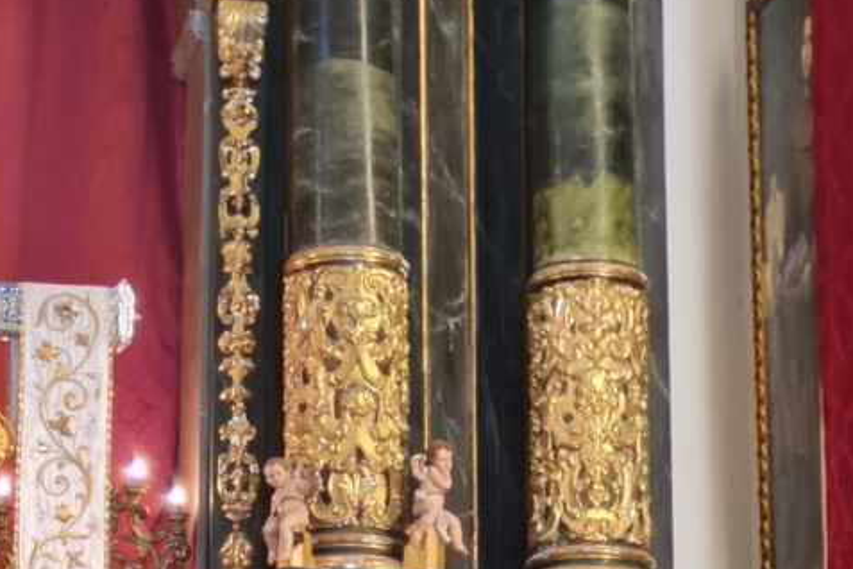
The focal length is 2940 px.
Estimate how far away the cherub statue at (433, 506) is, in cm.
963.3
